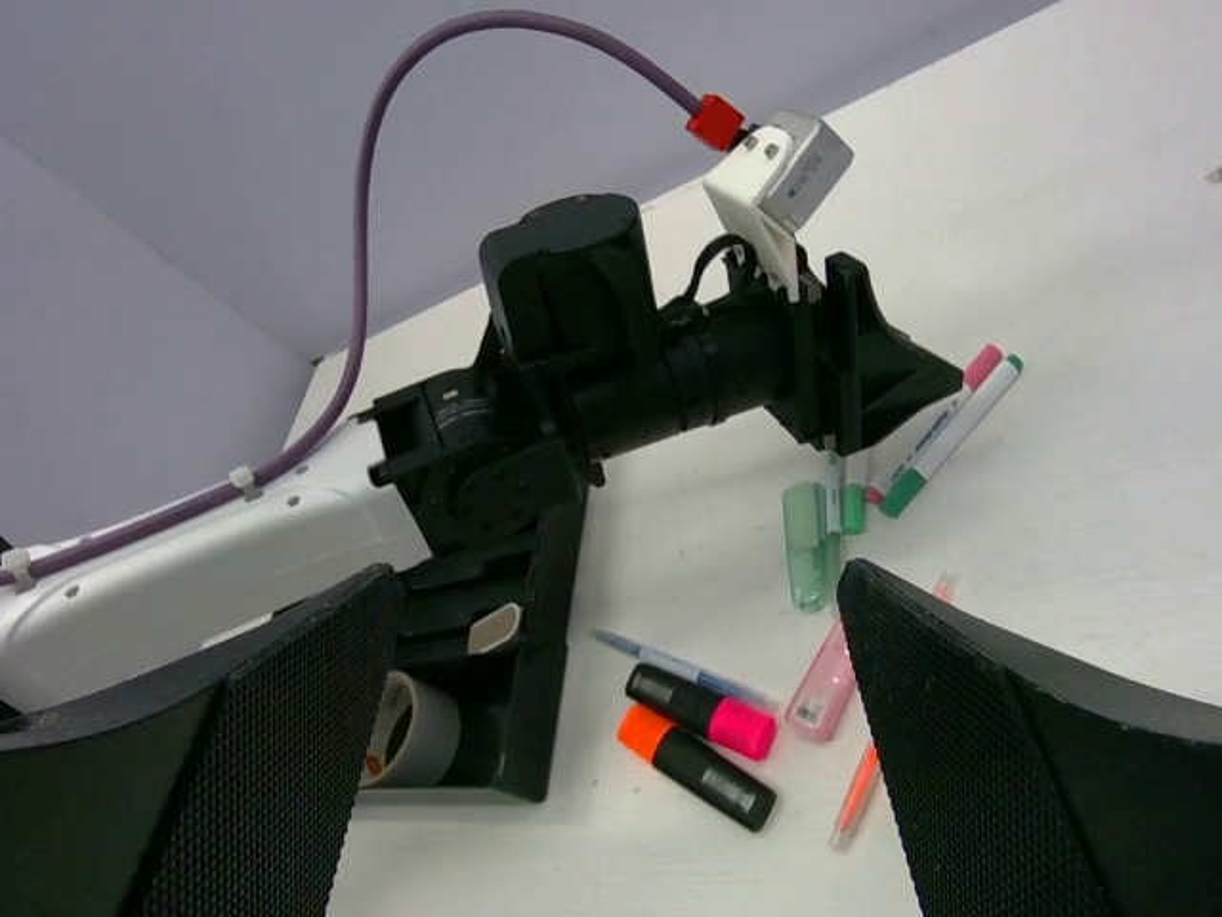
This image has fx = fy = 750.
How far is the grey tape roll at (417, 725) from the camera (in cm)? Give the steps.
Physical size ≈ 6.8 cm
Edge pixels: (402, 786), (428, 687)
Size in the image = √((428 − 402)² + (786 − 687)²) = 102 px
Depth = focal length × physical size / size in the image = 750 × 6.8 / 102 = 50.0 cm
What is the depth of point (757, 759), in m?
0.410
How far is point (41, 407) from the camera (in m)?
0.818
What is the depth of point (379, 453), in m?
0.319
